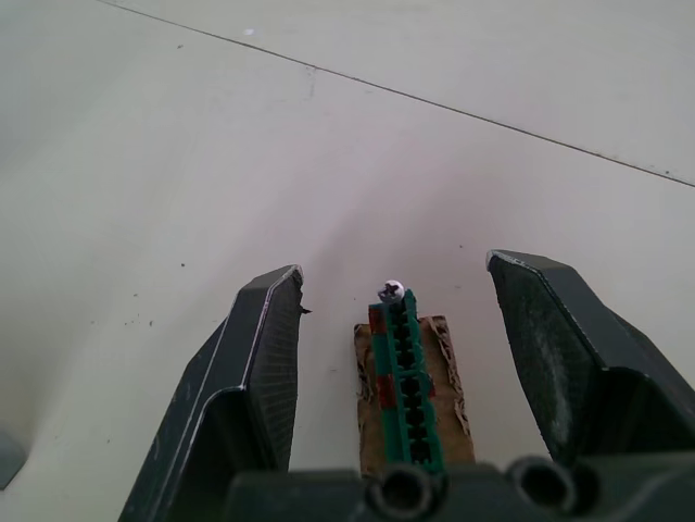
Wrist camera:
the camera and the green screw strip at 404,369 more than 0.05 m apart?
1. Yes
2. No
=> 1. Yes
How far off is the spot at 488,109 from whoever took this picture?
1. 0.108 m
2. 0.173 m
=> 2. 0.173 m
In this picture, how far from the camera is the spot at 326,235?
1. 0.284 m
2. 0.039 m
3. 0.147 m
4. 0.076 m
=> 3. 0.147 m
